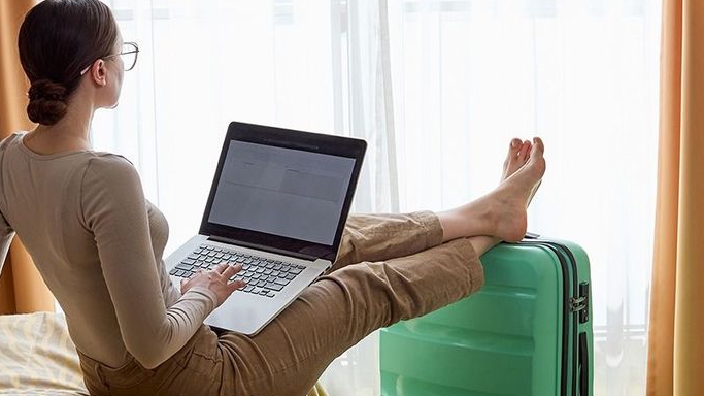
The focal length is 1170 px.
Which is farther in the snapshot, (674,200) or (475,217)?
(674,200)

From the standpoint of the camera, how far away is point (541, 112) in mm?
3010

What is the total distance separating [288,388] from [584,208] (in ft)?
3.99

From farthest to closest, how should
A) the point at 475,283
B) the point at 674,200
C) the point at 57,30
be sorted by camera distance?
the point at 674,200, the point at 475,283, the point at 57,30

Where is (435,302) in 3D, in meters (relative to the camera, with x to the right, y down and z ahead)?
(0.17, 0.21, 2.35)

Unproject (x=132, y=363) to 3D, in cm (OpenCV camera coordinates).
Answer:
(-37, 28, 197)

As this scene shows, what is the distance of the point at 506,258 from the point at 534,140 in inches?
14.5

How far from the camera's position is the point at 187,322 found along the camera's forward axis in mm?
1916

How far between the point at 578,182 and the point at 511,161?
401 millimetres

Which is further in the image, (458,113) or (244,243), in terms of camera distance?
(458,113)

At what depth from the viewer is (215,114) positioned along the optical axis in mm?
3027

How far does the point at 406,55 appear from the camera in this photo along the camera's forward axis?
3.02 m

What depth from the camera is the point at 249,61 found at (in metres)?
3.03

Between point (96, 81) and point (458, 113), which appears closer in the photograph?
point (96, 81)

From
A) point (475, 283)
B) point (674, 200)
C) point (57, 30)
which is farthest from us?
point (674, 200)

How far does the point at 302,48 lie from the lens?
9.89ft

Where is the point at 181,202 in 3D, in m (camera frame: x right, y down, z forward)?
(-0.45, 0.01, 3.08)

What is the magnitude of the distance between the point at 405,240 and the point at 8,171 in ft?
2.92

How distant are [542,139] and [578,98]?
0.16 metres

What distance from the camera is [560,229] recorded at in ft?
10.0

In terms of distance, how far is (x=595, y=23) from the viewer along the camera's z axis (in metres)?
2.98

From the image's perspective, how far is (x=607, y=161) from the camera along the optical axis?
3.02m

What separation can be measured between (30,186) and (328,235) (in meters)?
0.66
